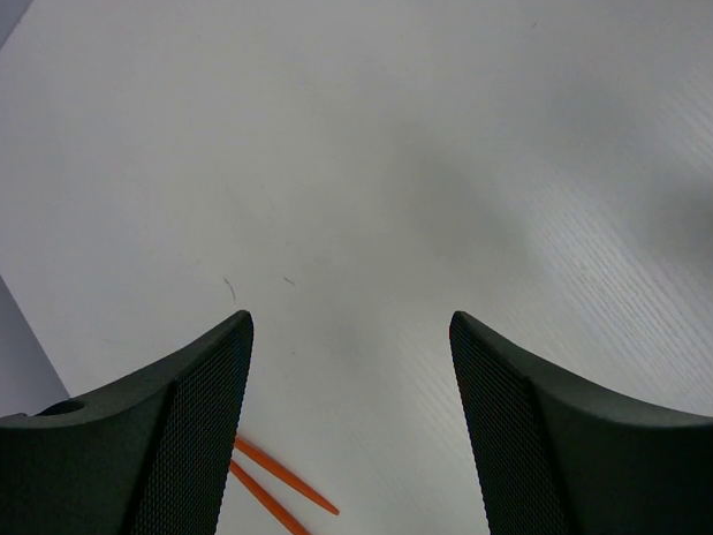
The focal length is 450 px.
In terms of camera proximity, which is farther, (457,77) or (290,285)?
(290,285)

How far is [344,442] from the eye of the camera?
338 millimetres

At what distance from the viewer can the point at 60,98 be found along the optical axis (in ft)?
1.358

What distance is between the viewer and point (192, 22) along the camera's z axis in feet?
1.181

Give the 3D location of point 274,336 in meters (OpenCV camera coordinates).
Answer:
(-0.064, 0.053, 0.353)

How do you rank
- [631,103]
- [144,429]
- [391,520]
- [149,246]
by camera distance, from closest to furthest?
[144,429], [631,103], [391,520], [149,246]

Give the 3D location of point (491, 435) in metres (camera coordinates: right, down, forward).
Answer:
(0.033, 0.041, 0.110)

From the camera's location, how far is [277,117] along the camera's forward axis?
13.38 inches

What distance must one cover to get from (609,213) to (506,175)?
0.214 ft

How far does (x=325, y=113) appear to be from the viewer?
32.7 centimetres

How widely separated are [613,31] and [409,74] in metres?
0.123

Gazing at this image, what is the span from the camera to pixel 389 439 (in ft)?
1.070

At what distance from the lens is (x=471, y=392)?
12.8cm

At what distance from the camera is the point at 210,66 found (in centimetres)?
35.7

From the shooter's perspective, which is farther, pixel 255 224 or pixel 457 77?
pixel 255 224

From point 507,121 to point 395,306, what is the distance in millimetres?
142

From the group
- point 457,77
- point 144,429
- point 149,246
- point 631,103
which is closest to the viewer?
point 144,429

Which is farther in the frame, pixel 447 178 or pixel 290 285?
pixel 290 285

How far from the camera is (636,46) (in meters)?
0.258

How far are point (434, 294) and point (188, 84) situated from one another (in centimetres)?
25.9

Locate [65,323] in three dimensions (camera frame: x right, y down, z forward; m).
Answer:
(-0.279, 0.053, 0.431)

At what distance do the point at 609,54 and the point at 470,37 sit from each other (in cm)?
8.4

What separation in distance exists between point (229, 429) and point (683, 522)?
102 mm
